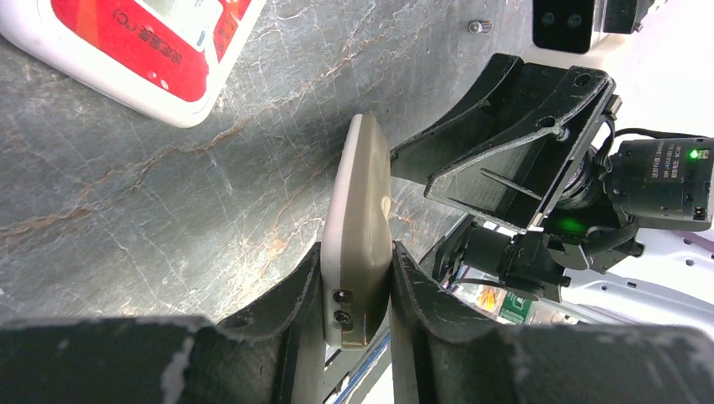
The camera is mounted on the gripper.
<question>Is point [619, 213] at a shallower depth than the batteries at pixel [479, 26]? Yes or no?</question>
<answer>Yes.</answer>
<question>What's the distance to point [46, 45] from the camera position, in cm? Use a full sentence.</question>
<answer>The depth of point [46, 45] is 7.9 cm.</answer>
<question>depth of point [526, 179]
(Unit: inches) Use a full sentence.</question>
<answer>Point [526, 179] has a depth from the camera of 8.7 in.</answer>
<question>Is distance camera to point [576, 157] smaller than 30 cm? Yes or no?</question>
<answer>Yes.</answer>
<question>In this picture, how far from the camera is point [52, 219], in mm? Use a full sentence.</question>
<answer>The camera sees point [52, 219] at a depth of 103 mm.</answer>
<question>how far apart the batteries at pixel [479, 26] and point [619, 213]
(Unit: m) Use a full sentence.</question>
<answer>The straight-line distance between the batteries at pixel [479, 26] and point [619, 213] is 0.191 m.</answer>
